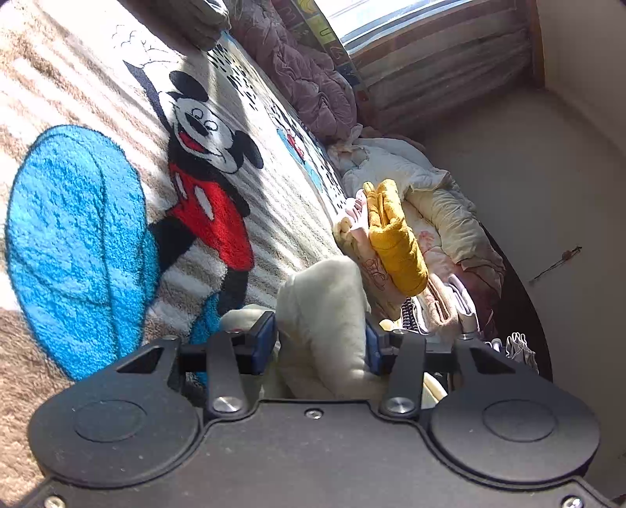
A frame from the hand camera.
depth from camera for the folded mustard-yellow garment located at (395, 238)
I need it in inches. Depth: 19.0 inches.
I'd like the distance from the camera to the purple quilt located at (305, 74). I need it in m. About 1.227 meters from the camera.
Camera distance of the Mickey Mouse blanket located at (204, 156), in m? Looks like 0.226 meters.
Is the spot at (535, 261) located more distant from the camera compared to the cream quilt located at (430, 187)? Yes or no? Yes
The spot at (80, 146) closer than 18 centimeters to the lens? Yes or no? Yes
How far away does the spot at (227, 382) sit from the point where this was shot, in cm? Maybe 6.8 centimeters.
